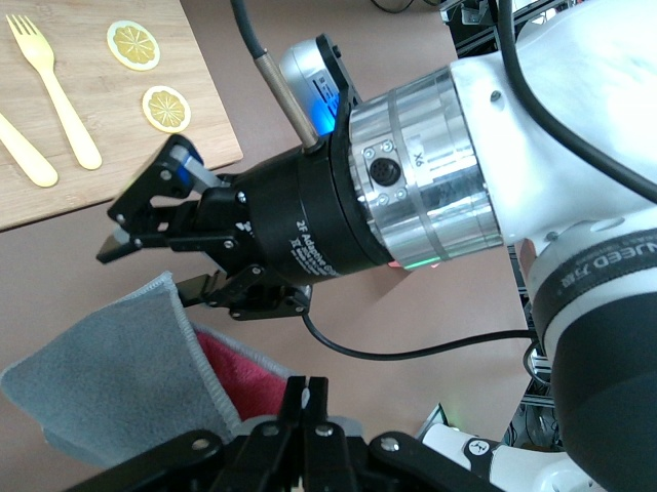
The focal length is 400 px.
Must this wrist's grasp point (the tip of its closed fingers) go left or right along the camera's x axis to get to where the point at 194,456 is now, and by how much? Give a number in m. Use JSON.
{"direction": "left", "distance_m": 0.026}

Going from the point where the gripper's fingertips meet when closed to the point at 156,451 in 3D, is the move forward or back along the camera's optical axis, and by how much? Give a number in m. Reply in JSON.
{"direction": "back", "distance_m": 0.058}

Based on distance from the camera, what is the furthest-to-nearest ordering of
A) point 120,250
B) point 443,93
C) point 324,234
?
point 120,250 > point 324,234 > point 443,93

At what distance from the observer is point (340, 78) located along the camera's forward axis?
215 mm

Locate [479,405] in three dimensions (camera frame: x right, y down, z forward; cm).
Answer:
(37.2, 39.0, 99.3)

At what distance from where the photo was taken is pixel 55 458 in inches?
15.33

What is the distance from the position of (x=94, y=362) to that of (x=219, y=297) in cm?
8.8

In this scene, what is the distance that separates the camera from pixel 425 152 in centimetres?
18.1

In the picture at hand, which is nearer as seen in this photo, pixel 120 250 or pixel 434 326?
pixel 120 250

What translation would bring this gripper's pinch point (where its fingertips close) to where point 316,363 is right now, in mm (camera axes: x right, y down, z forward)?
(-13, 113, 454)

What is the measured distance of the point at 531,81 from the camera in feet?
0.55

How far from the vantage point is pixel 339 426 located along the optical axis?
12.3cm

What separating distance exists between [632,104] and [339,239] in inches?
5.28

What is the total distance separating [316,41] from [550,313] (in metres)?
0.19

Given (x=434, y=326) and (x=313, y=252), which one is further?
(x=434, y=326)

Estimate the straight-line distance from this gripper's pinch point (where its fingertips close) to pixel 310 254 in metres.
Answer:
0.08

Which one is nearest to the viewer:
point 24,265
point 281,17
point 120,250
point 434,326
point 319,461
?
point 319,461

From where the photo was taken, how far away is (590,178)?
16.8 cm

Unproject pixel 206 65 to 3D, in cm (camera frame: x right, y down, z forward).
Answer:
(-16.4, -24.5, 52.1)

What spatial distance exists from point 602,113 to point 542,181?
34 mm

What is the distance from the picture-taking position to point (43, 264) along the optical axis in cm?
38.0

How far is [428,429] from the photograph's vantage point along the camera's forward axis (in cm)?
82.3

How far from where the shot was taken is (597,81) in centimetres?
15.5

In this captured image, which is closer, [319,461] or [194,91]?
[319,461]

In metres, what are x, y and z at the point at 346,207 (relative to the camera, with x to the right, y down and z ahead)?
(0.007, -0.021, 0.199)

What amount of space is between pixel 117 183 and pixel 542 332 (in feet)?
1.37

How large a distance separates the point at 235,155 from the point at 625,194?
458mm
